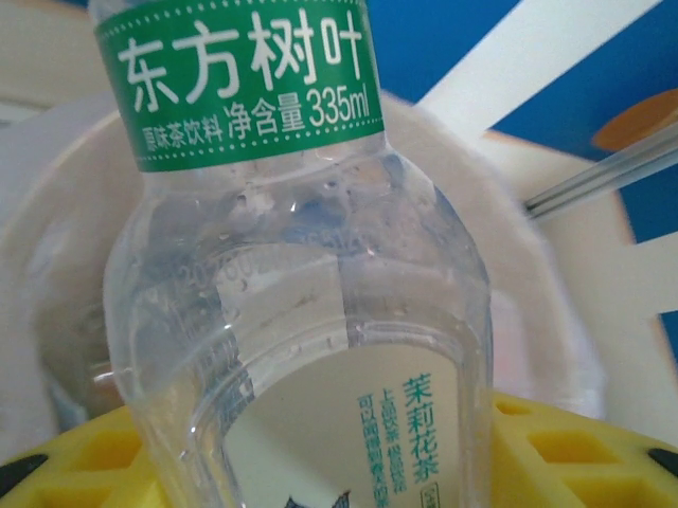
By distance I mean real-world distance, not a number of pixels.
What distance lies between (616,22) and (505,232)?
31.6 centimetres

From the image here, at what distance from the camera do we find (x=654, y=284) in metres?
0.624

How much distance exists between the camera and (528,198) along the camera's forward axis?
0.781 m

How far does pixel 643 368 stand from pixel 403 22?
611 millimetres

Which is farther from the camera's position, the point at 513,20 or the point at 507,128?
the point at 507,128

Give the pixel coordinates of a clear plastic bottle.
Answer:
(317,265)

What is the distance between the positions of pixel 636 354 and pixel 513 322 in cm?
53.5

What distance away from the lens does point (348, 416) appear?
2.48 inches

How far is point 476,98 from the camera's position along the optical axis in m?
0.496

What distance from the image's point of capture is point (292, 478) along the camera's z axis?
62 mm

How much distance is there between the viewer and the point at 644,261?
63.8 centimetres

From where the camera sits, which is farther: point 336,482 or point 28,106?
point 28,106

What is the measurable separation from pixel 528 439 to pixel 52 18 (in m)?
0.445

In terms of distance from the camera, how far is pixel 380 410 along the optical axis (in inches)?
2.50

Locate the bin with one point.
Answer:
[535, 227]

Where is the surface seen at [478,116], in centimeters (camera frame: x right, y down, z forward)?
(17.7, -17.4, 52.8)

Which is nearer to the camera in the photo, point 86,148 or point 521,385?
point 86,148

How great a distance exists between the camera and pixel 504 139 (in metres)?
0.585

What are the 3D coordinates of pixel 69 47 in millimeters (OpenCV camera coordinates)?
(-241, -184, 368)
